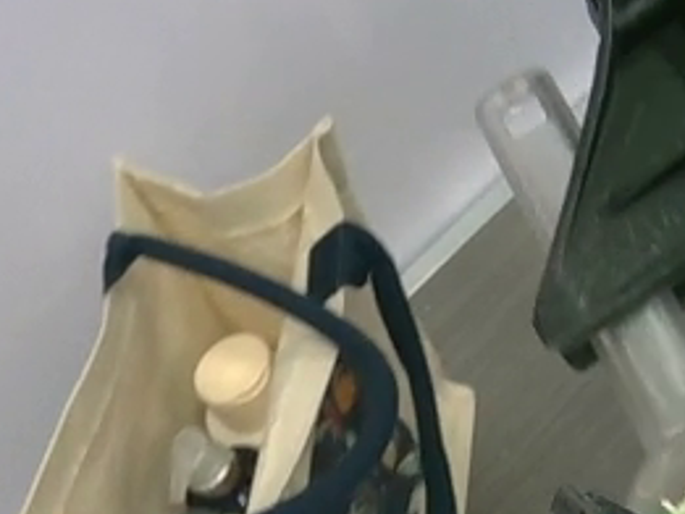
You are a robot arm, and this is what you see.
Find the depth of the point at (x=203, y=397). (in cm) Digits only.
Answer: 56.7
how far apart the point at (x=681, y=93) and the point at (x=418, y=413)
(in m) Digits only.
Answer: 0.261
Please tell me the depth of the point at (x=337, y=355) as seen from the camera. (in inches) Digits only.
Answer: 17.3
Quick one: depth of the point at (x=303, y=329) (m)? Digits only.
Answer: 0.463
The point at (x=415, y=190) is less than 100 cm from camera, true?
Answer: Yes.
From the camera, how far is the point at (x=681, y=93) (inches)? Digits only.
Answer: 10.8
